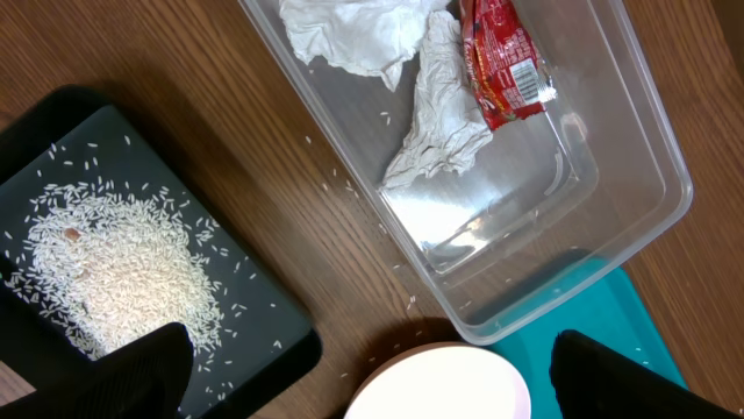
The TCP reaches the red wrapper after a tool-frame translation of 106 mm right, 28 mm up and 226 mm forward.
